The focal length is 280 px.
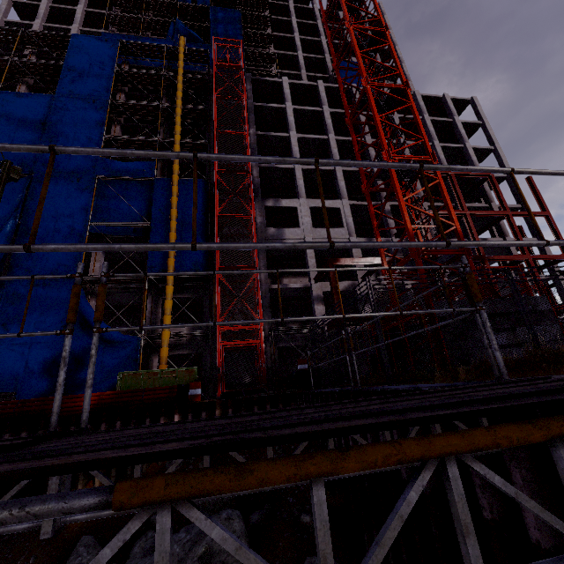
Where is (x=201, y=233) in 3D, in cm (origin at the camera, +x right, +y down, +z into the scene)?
(-581, -346, 2031)

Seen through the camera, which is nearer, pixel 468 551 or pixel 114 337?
pixel 468 551

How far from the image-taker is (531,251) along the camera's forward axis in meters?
32.8

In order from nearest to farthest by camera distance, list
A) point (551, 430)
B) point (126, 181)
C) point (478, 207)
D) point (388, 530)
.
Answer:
point (388, 530)
point (551, 430)
point (126, 181)
point (478, 207)

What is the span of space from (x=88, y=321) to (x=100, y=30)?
39.9 metres

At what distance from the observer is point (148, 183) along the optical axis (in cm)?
2158

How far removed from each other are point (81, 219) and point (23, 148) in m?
22.2

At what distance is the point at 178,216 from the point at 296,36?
123 ft

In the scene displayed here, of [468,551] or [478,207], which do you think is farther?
[478,207]

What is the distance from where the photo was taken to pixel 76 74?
78.4ft

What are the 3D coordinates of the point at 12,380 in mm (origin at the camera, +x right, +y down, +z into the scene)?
(-14634, 5341, 15328)

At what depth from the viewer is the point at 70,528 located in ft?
27.6

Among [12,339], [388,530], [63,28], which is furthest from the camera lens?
[63,28]

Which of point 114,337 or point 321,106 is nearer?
point 114,337

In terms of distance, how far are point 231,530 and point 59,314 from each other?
16.8 meters

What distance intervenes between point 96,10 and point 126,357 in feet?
152

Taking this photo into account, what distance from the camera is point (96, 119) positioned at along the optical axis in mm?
22516

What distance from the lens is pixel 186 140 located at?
23.3 m

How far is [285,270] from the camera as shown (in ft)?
9.33

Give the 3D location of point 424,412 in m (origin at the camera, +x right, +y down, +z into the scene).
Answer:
(0.65, 0.60, 1.29)

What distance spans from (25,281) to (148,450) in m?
22.3

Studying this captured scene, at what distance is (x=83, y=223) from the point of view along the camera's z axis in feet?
63.0

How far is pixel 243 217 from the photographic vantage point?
20.2m
